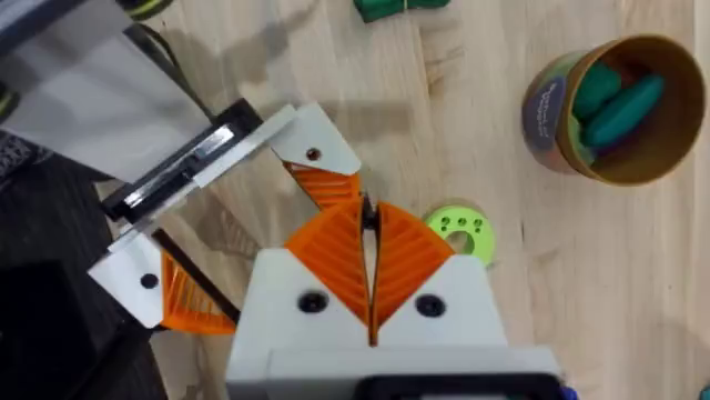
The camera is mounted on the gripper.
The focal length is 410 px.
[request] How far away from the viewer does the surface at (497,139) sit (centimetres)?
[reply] 45.8
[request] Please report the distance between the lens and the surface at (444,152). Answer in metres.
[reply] 0.453
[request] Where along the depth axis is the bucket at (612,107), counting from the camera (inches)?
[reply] 15.6
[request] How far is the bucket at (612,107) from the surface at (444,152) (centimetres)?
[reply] 16.8
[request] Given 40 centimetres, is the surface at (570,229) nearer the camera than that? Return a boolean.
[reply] False
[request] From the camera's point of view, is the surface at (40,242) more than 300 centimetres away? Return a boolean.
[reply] False
